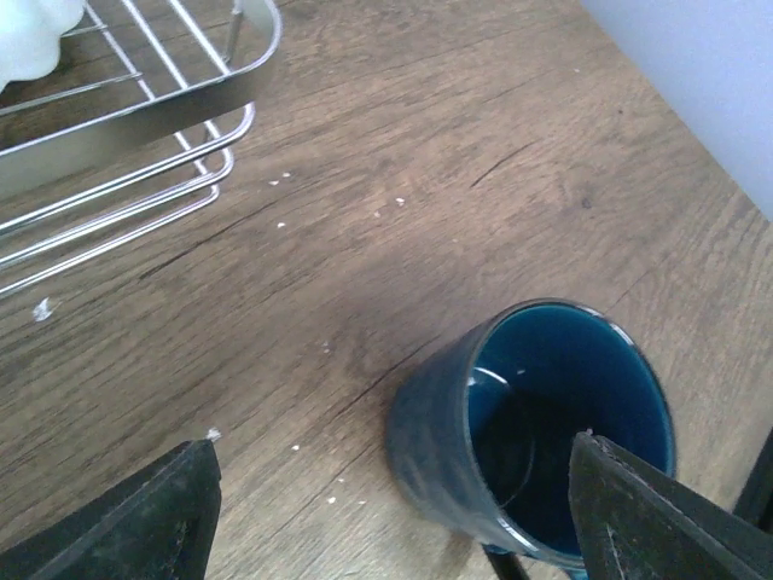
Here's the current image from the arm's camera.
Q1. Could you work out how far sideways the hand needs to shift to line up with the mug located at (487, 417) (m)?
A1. 0.047 meters right.

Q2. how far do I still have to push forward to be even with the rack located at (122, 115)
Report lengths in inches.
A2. 1.8 inches.

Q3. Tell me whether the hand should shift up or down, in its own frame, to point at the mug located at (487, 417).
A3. Down.

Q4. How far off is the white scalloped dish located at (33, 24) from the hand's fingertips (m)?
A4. 0.223 meters.

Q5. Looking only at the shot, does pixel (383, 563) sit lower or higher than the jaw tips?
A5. Lower.

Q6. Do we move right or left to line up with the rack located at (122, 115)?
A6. Left.

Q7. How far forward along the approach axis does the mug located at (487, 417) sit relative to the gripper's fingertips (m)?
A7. 0.116 meters.

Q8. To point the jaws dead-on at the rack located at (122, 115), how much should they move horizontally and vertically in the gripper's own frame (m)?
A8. 0.064 meters left / 0.063 meters up.

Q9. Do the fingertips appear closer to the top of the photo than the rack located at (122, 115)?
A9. No.

